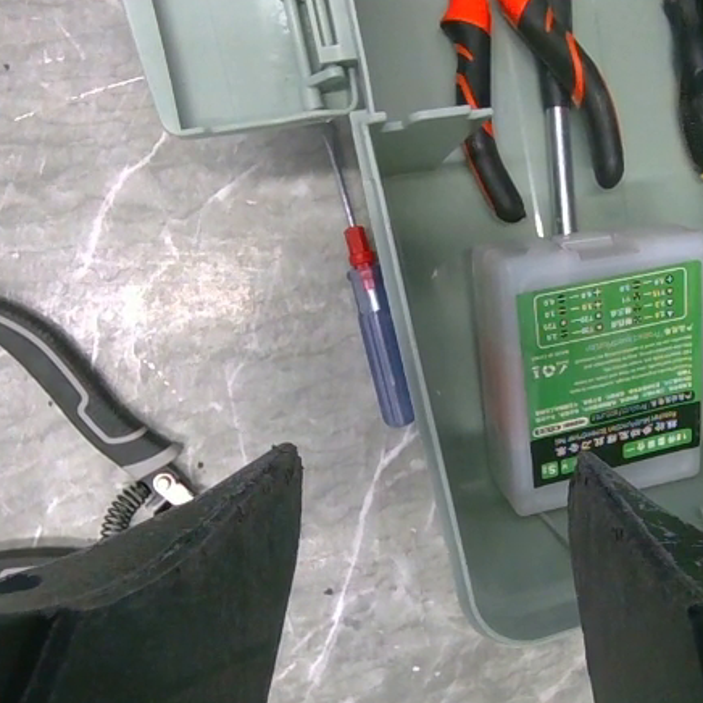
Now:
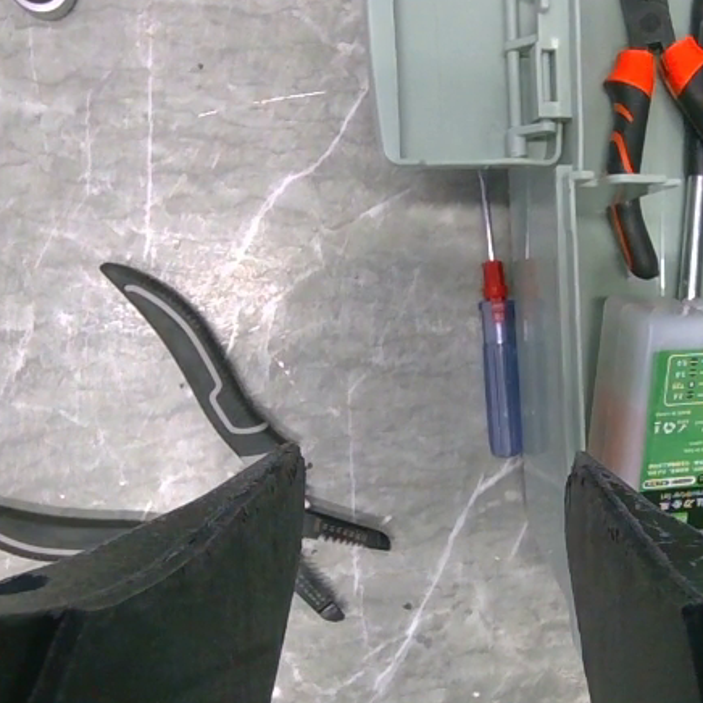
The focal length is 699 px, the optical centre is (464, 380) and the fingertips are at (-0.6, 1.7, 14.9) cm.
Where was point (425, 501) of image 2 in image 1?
[329, 483]
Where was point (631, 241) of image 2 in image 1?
[489, 184]
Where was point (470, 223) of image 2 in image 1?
[326, 191]
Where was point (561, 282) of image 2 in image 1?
[376, 234]
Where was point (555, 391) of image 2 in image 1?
[401, 349]
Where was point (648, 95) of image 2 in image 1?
[487, 30]
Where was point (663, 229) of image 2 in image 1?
[530, 168]
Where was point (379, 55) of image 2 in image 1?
[137, 20]
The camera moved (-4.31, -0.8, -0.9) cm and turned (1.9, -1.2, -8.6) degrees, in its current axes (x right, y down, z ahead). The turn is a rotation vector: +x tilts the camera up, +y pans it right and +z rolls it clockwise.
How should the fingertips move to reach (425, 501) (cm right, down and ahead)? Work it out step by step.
In image 1: (329, 483)
Lens distortion: small
Without the rotation = (329, 483) rotated by (-1.9, 1.2, 8.6) degrees = (328, 486)
Shift in x = 328 - 425 = -97 px
Pixels from centre = 328 - 464 = -136 px
Depth = (focal length * move right - pixels from centre * move ahead) / shift = (699 * (-4.31) - (-136) * (-0.9)) / (-97) = (-3012.69 - 122.4) / (-97) = -3135.09 / (-97) = 32.3 cm
Right of the camera = (x - centre x) * depth / focal length = (425 - 464) * 32.3 / 699 = -1.8 cm
Down from the camera = (y - centre y) * depth / focal length = (501 - 380) * 32.3 / 699 = 5.6 cm
From the fingertips = (right, down, depth) - fingertips = (-1.8, 5.6, 32.3) - (-0.6, 1.7, 14.9) = (-1.2, 3.9, 17.4) cm
Between the fingers? no
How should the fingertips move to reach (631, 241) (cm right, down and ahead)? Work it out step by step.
In image 1: (489, 184)
Lens distortion: small
Without the rotation = (489, 184) rotated by (-1.9, 1.2, 8.6) degrees = (530, 215)
Shift in x = 530 - 631 = -101 px
Pixels from centre = 530 - 464 = 66 px
Depth = (focal length * move right - pixels from centre * move ahead) / shift = (699 * (-4.31) - 66 * (-0.9)) / (-101) = (-3012.69 - (-59.4)) / (-101) = -2953.29 / (-101) = 29.2 cm
Right of the camera = (x - centre x) * depth / focal length = (631 - 464) * 29.2 / 699 = 7.0 cm
Down from the camera = (y - centre y) * depth / focal length = (241 - 380) * 29.2 / 699 = -5.8 cm
From the fingertips = (right, down, depth) - fingertips = (7.0, -5.8, 29.2) - (-0.6, 1.7, 14.9) = (7.6, -7.5, 14.3) cm
Between the fingers? no
